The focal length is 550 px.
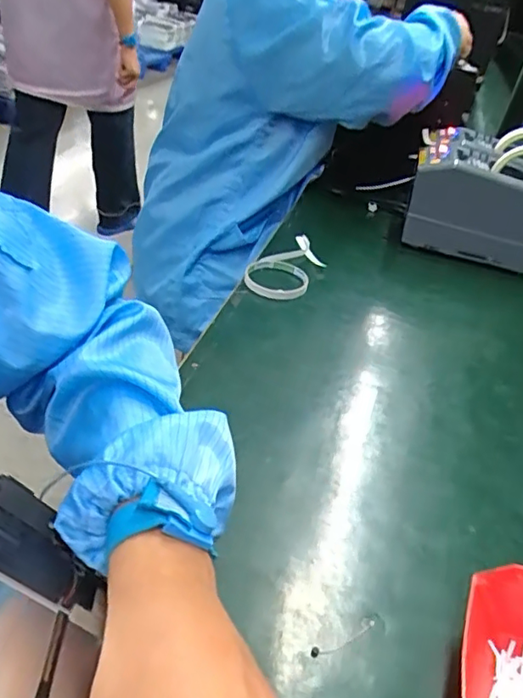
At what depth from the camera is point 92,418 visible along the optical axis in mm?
330

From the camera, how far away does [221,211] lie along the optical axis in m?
1.025

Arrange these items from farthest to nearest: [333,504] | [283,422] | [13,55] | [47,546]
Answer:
[13,55] → [283,422] → [333,504] → [47,546]

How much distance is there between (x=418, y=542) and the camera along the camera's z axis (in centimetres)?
42.1

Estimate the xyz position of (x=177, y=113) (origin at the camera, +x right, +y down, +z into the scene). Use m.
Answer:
(-0.162, -0.452, 1.062)

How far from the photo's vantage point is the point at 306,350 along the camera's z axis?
606 mm

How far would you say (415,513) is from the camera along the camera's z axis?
0.443 metres

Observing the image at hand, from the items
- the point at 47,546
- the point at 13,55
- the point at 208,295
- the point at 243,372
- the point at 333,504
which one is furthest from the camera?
the point at 13,55

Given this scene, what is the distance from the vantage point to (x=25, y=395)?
377mm

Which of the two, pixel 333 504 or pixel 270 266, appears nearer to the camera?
pixel 333 504

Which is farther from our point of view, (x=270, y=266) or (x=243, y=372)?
(x=270, y=266)

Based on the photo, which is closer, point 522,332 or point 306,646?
point 306,646

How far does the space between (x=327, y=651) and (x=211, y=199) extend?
851mm

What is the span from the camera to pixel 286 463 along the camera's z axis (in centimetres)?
46.9

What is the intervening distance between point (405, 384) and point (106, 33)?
6.196 ft

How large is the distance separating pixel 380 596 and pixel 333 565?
0.122 ft

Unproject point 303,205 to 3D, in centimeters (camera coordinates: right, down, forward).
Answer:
(8.1, -27.6, 106.8)

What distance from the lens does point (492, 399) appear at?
1.877 feet

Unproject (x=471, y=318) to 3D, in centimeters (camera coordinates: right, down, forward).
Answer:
(26.3, -3.9, 69.1)

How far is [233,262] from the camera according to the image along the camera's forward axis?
0.969 m

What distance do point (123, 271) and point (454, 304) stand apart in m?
0.473

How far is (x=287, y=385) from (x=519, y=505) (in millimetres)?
232

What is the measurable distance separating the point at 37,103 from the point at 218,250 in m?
1.561
